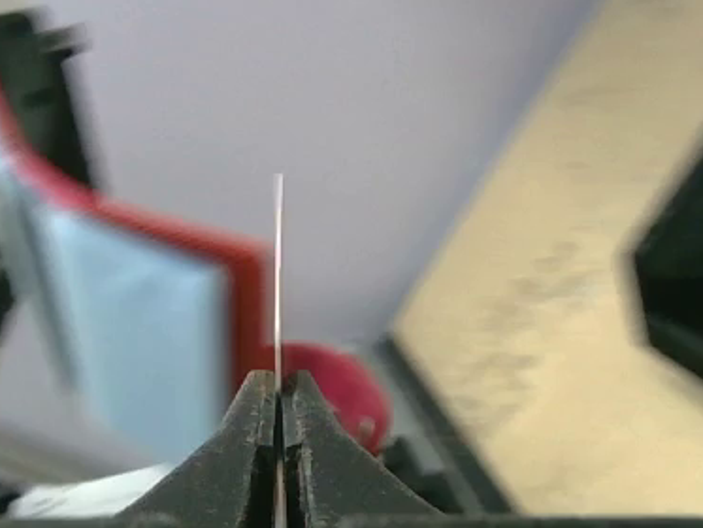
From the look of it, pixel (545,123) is 717 mm from the camera.
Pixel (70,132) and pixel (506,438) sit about 392 mm from each other.
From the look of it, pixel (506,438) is 563 mm from the camera.
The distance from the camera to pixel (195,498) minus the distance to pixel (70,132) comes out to -237 mm.
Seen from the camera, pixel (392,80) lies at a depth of 766 mm.
